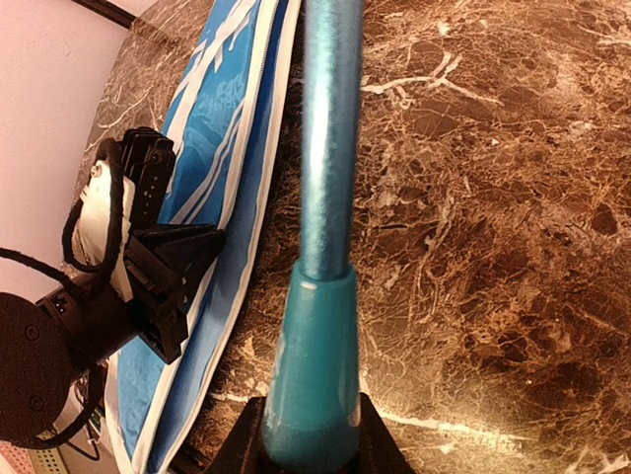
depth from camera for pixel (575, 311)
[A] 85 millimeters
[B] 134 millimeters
B

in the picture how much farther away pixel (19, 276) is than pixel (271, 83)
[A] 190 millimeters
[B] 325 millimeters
B

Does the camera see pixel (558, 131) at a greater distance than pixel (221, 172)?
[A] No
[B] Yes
A

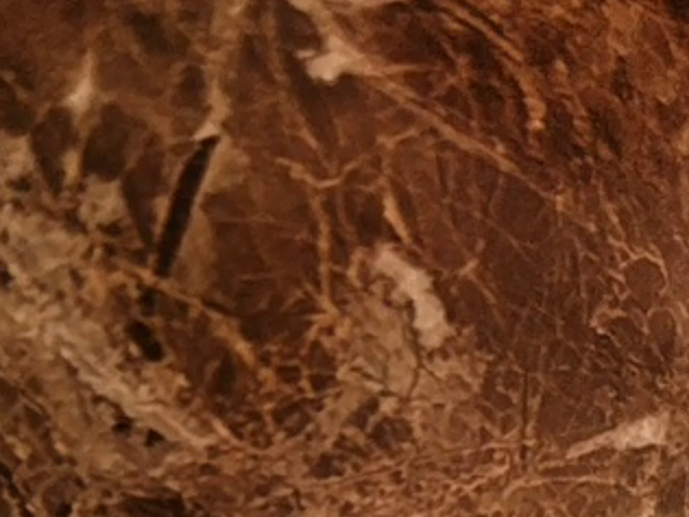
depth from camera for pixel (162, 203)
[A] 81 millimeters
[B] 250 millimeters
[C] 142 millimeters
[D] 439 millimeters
A

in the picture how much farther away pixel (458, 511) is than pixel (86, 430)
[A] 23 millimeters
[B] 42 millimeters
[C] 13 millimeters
A

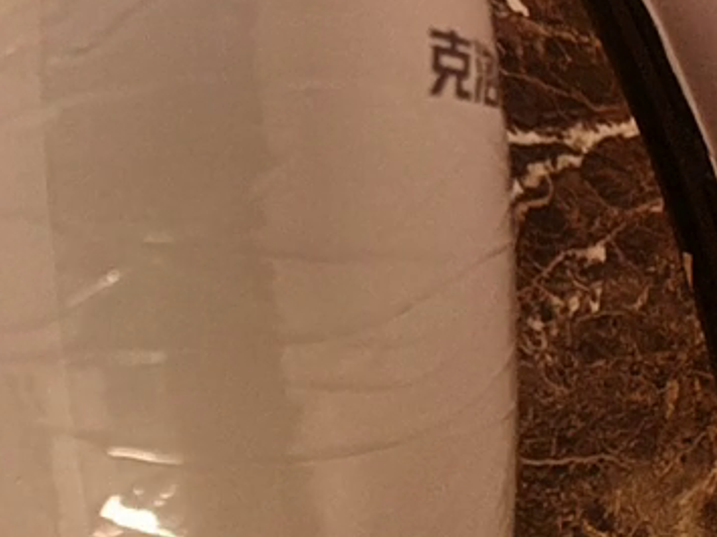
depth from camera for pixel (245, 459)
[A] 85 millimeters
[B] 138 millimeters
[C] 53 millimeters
C

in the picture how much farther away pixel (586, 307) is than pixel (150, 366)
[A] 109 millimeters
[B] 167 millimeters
B

